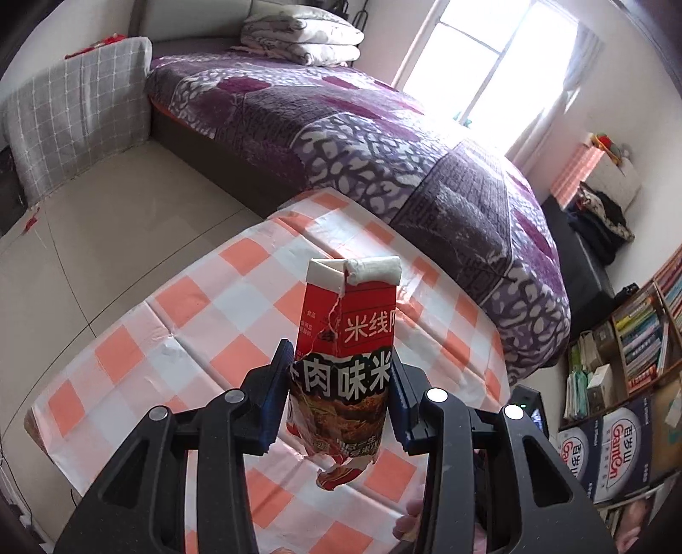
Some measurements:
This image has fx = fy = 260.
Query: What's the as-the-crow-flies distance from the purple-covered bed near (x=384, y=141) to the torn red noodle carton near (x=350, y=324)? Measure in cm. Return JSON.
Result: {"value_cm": 61.3}
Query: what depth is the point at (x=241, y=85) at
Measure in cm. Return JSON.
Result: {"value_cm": 59.1}
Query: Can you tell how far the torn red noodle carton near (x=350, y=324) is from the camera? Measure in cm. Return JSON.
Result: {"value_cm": 8.7}
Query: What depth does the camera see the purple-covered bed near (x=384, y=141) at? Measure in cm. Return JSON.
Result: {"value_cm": 57.1}
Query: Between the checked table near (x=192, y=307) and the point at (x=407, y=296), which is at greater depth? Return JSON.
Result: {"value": "point at (x=407, y=296)"}
